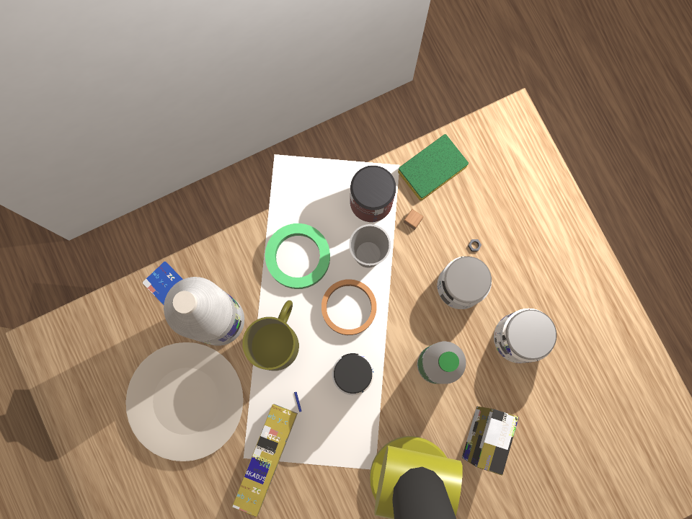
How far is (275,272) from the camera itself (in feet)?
4.62

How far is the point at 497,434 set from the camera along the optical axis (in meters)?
1.24

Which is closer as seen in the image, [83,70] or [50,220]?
[83,70]

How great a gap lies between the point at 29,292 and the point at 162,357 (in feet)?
3.14

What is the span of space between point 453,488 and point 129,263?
1287 mm

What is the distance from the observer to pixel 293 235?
1.43 m

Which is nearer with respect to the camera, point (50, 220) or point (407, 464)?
point (407, 464)

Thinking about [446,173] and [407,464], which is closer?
[407,464]

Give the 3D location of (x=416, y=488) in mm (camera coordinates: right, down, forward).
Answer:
(92, 300, 1095)

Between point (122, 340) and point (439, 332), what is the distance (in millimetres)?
538

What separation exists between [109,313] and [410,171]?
1.860ft

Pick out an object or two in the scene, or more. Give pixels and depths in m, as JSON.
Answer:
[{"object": "cup", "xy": [370, 245], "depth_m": 1.436}]

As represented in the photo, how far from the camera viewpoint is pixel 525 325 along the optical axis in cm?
131.6

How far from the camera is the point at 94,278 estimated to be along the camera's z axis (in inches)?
86.68

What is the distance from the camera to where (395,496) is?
1.14 meters

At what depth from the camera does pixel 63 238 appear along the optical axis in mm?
2217

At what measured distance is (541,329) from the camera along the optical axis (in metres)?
1.32

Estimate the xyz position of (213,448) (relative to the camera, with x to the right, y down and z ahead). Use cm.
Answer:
(-21.8, 31.1, 137.4)
